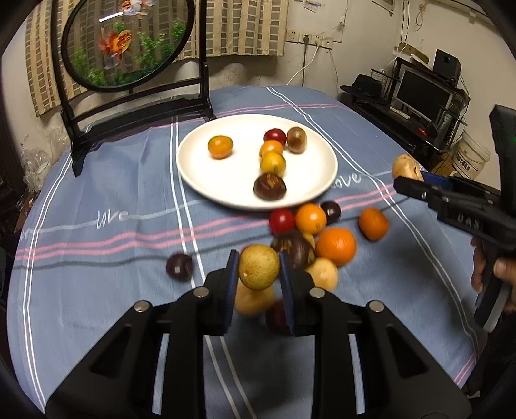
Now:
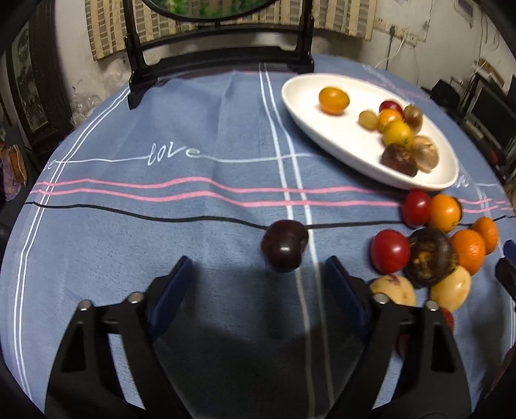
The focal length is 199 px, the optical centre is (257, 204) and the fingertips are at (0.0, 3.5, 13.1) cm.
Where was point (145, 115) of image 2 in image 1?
[88, 184]
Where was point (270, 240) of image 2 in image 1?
[169, 267]
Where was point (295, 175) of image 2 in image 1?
[187, 218]
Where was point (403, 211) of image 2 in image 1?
[270, 226]
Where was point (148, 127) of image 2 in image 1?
[92, 194]
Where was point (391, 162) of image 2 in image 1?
[258, 192]
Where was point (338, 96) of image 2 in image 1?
[222, 142]
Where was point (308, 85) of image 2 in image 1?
[202, 135]
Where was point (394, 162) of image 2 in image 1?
[260, 191]
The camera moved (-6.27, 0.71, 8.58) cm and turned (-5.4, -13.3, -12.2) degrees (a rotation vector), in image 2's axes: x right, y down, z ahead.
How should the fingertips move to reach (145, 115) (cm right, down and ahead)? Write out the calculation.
Match in image 1: (88, 184)
Lens distortion: noticeable, but triangulation still works here
Without the rotation = (88, 184) rotated by (5.4, 13.3, 12.2) degrees = (161, 143)
Disparity in y = 143 - 115 = 28 px
Pixels from centre = 143 - 204 = -61 px
Depth = (focal length × move down - pixels from centre × move ahead) / disparity = (199 × 0.71 - (-61) × 8.58) / 28 = (141.29 - (-523.38)) / 28 = 664.67 / 28 = 23.7 cm
Right of the camera ≈ -16.6 cm
Down from the camera ≈ -13.1 cm
Offset = (right, down, depth) - fingertips = (-16.6, -13.1, 23.7) - (0.0, 3.5, 13.1) = (-16.6, -16.6, 10.6) cm
Would closing now pinch that exact spot? no
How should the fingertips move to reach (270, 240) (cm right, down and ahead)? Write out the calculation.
Match in image 1: (169, 267)
Lens distortion: too large to triangulate
Depth ≈ 11.4 cm
Right of the camera = (x - centre x) × depth / focal length = (270 - 257) × 11.4 / 199 = 0.7 cm
Down from the camera = (y - centre y) × depth / focal length = (240 - 204) × 11.4 / 199 = 2.1 cm
Offset = (right, down, depth) - fingertips = (0.7, 2.1, 11.4) - (0.0, 3.5, 13.1) = (0.7, -1.4, -1.7) cm
Would closing now pinch that exact spot? maybe
